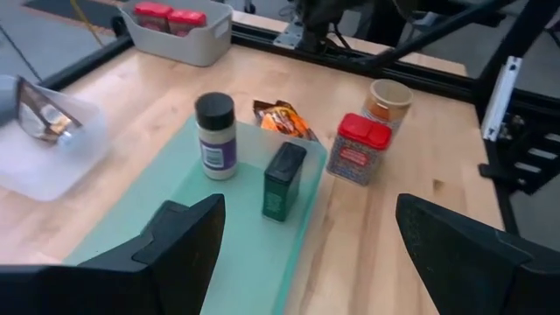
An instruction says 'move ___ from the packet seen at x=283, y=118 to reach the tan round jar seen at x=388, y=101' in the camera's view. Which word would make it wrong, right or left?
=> left
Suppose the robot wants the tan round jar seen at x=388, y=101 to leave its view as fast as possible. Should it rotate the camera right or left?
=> left
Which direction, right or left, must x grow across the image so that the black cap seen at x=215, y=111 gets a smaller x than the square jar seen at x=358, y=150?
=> right
